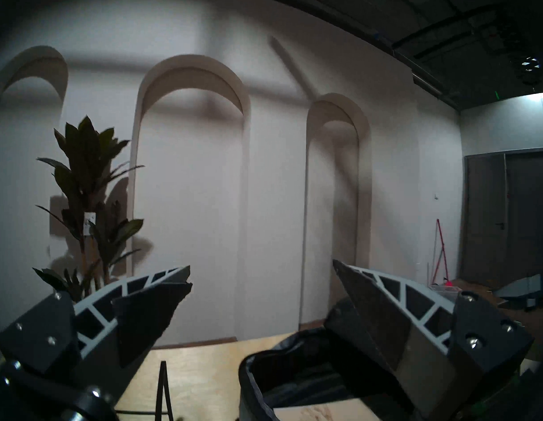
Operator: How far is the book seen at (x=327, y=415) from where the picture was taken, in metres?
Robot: ~0.296 m
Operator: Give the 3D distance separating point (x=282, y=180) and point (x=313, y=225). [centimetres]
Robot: ~61.1 cm
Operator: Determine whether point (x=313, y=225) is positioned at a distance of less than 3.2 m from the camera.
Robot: yes
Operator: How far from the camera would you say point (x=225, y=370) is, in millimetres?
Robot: ~429 mm
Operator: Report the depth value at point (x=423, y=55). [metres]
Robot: ~3.093 m
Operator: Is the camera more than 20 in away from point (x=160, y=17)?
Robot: yes
